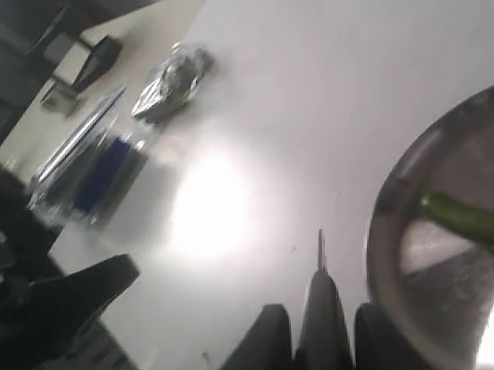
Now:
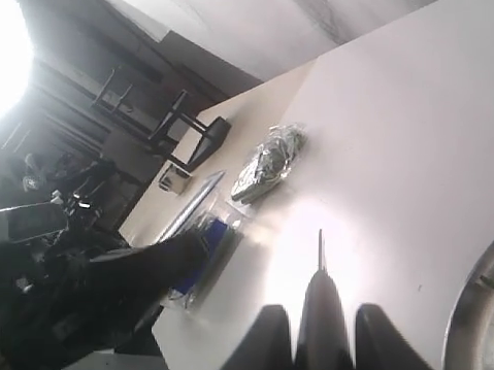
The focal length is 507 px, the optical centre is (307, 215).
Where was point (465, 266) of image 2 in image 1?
[383, 172]
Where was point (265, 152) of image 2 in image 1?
[170, 69]
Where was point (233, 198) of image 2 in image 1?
[136, 117]
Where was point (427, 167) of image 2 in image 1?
[345, 83]
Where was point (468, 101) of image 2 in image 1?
[385, 20]
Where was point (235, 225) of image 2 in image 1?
[139, 145]
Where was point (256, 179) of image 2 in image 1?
[161, 97]
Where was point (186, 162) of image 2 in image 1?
[71, 82]
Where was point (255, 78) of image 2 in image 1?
out of view
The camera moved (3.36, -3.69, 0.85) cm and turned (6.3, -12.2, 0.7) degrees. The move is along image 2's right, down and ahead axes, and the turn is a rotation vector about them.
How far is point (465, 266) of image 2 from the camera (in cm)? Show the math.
Match in image 1: (383, 172)
Lens distortion: small
Without the rotation = (383, 172) rotated by (-6.3, 12.2, -0.7) degrees = (498, 226)
Parallax in y = 226 − 266 = -40 px
Pixels from centre = 226 − 215 = 11 px
Depth = (focal length × move down − pixels from centre × move ahead) / parallax = (507 × (-3.69) − 11 × 0.85) / (-40) = (-1870.83 − 9.35) / (-40) = -1880.18 / (-40) = 47.0 cm
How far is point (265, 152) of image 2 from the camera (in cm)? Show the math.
Match in image 1: (170, 69)
Lens distortion: small
Without the rotation = (170, 69) rotated by (-6.3, 12.2, -0.7) degrees = (282, 133)
Parallax in y = 133 − 152 = -19 px
Pixels from centre = 133 − 215 = -82 px
Depth = (focal length × move down − pixels from centre × move ahead) / parallax = (507 × (-3.69) − (-82) × 0.85) / (-19) = (-1870.83 − (-69.7)) / (-19) = -1801.13 / (-19) = 94.8 cm
